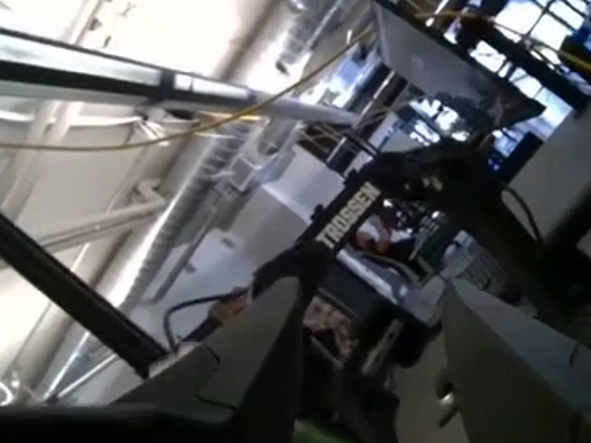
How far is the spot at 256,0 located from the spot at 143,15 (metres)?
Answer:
1.44 m
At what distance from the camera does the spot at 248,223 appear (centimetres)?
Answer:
542 cm
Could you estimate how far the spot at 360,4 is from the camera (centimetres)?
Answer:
495 cm
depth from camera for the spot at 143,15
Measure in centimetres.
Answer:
312 cm
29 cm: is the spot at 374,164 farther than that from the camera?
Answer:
Yep
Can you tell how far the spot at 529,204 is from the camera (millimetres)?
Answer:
1107 mm
